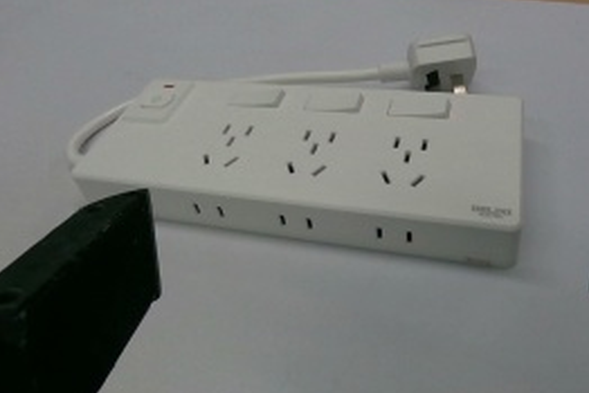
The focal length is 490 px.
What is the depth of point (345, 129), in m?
0.240
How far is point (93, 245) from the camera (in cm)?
7.3
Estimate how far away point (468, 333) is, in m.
0.182
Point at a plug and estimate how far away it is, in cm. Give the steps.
Location: (443, 55)
Opposite edges: (411, 68), (476, 62)
Apparent span = √((476 - 411)² + (68 - 62)²) = 65 px
Real span ≈ 3.6 cm
Depth = focal length × real span / apparent span = 490 × 3.6 / 65 = 27.1 cm
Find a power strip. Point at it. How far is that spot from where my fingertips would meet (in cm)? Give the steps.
Where the fingertips would meet: at (370, 203), depth ≈ 11.2 cm
Power strip: at (381, 169), depth ≈ 21.7 cm
Forward = object depth - fingertip depth = 21.7 - 11.2 = 10.5 cm
Right of the fingertips ≈ 1.3 cm
Down from the fingertips ≈ -0.9 cm
Total distance = √(forward² + right² + down²) = √(10.5² + 1.3² + (-0.9)²) = 10.6 cm
